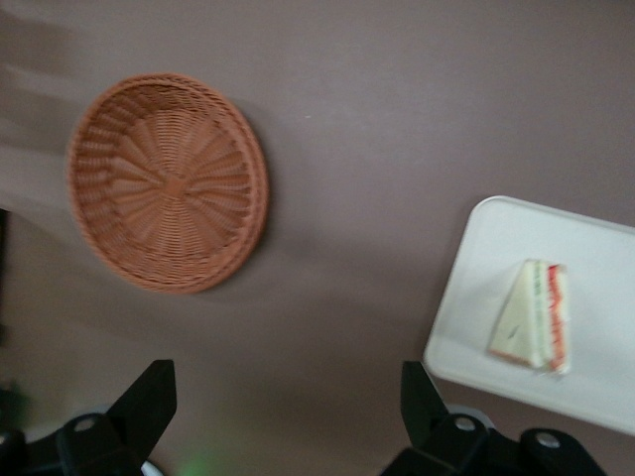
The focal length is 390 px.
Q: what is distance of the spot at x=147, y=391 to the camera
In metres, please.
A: approx. 0.124 metres
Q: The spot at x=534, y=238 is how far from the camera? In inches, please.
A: approx. 19.7 inches
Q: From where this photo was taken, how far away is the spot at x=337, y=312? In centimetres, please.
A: approx. 56.4 centimetres
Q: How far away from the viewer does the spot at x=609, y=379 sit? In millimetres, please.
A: approx. 517 millimetres
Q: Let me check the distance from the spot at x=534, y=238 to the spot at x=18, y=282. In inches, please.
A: approx. 31.7 inches
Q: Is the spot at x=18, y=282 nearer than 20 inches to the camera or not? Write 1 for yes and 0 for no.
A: 0
